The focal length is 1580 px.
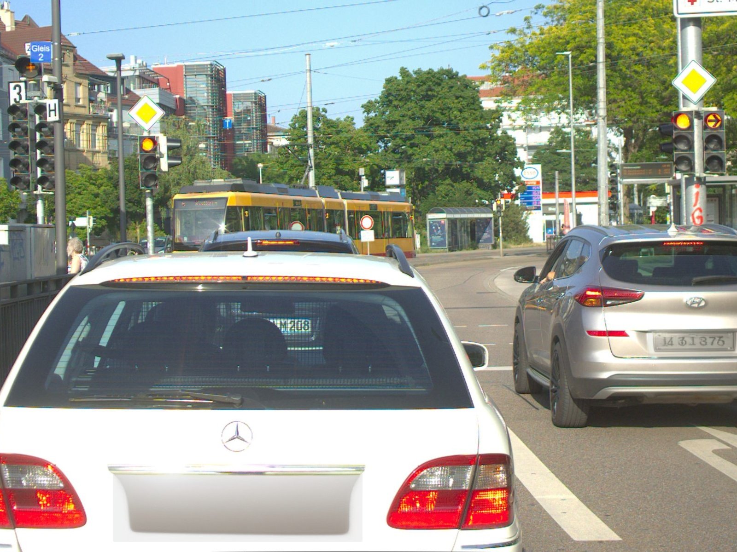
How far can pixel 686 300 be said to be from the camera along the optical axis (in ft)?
40.4

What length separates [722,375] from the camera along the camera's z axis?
39.0 feet

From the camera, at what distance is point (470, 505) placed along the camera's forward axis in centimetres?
453

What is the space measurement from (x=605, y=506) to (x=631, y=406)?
3442 mm

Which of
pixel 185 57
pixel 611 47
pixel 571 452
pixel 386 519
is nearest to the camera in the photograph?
pixel 386 519

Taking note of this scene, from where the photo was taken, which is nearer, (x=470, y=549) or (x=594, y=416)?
(x=470, y=549)

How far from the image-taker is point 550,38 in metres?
70.3

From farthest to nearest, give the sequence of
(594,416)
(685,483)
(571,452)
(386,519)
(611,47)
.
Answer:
(611,47) > (594,416) > (571,452) > (685,483) > (386,519)

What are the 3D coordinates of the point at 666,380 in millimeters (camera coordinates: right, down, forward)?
(2229, 774, 11854)

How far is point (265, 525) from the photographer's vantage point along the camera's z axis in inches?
179

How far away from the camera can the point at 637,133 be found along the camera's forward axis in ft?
250

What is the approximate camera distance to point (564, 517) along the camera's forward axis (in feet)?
28.9

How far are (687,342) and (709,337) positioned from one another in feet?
0.54

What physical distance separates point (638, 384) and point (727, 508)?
114 inches

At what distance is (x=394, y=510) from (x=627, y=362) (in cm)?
775

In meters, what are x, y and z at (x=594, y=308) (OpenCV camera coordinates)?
(1.73, 0.25, 12.11)

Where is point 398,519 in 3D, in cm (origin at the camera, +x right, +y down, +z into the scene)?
(8, 68, 444)

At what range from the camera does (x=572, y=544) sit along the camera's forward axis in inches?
317

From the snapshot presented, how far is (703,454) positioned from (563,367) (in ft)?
6.47

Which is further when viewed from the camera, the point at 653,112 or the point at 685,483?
the point at 653,112

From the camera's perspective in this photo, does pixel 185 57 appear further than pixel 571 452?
Yes

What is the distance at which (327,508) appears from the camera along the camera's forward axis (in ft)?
15.1

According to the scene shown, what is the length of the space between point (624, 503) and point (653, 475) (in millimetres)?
1187
